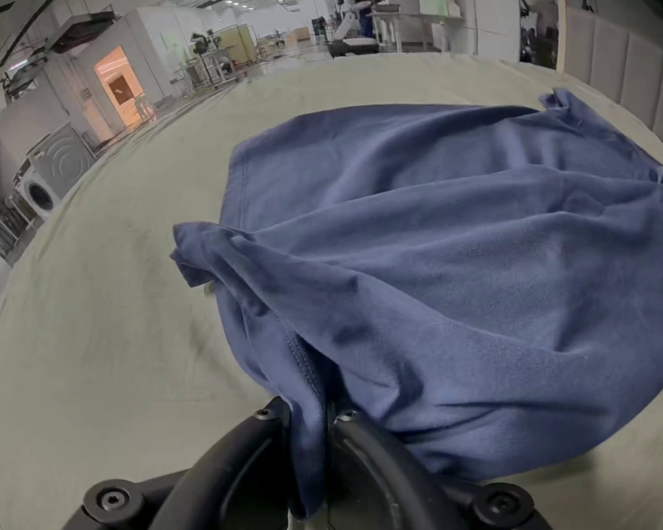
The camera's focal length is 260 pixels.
| depth reading for point <402, 154> (mm) | 171 |
| depth reading for point <110, 418> (mm) | 92 |
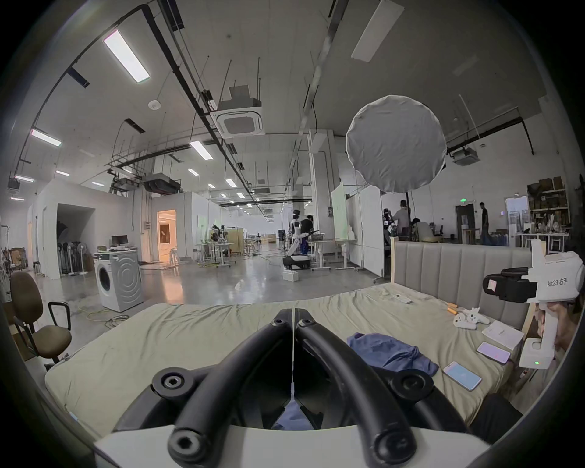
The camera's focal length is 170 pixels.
| depth reading for point <189, 110> (mm) | 3949 |
| depth reading for point <175, 227> (mm) | 6340 |
